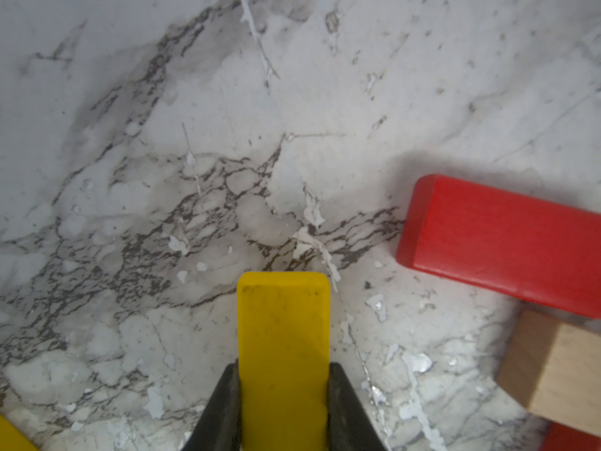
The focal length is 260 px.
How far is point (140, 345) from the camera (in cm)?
11.0
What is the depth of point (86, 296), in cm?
11.0
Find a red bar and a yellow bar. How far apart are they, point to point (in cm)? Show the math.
Red bar: pixel (545, 252), depth ≈ 7.9 cm
Yellow bar: pixel (282, 299), depth ≈ 7.9 cm
Offset across the image ≈ 8.3 cm
Depth offset = 7.9 - 7.9 = 0.0 cm
Straight-line distance = √(offset across the image² + depth offset²) = √(8.3² + 0.0²) = 8.3 cm
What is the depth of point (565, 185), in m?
0.090
